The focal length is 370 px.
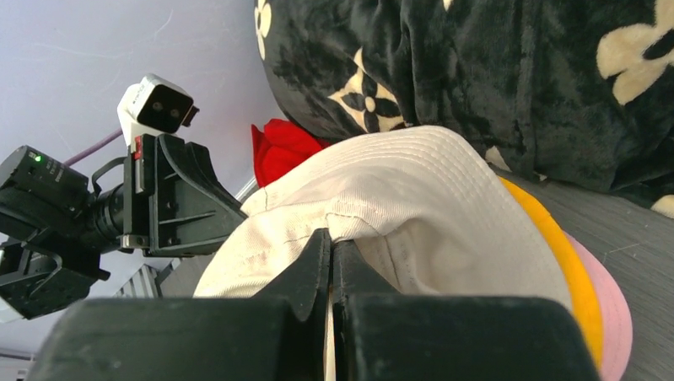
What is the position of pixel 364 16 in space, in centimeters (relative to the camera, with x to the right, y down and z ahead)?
(3.1, -19.1, 40.1)

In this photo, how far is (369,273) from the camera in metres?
0.096

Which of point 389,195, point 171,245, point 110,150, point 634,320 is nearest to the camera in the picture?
point 389,195

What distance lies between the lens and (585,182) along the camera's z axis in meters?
0.391

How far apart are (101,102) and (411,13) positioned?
0.542m

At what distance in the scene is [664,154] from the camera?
0.372m

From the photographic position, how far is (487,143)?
0.411m

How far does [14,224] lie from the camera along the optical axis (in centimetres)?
29.8

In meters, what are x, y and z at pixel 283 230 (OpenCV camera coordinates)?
(-0.023, 0.018, 0.160)

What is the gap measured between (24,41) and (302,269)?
66.1cm

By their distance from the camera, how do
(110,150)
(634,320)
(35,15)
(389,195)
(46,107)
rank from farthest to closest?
(110,150) → (46,107) → (35,15) → (634,320) → (389,195)

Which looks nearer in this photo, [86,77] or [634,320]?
[634,320]

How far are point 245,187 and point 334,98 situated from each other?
0.367m

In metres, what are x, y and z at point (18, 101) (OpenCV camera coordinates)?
(-0.488, -0.136, 0.554)

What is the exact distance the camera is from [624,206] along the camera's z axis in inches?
15.57

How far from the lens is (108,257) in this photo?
29.90 inches

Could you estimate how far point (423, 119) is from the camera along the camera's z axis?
1.328ft

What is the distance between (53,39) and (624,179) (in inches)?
30.62

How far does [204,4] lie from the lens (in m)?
0.629

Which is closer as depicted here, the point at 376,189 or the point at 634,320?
the point at 376,189

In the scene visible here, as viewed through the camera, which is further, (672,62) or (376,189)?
(672,62)

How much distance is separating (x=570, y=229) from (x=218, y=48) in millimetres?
633

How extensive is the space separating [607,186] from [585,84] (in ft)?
0.475
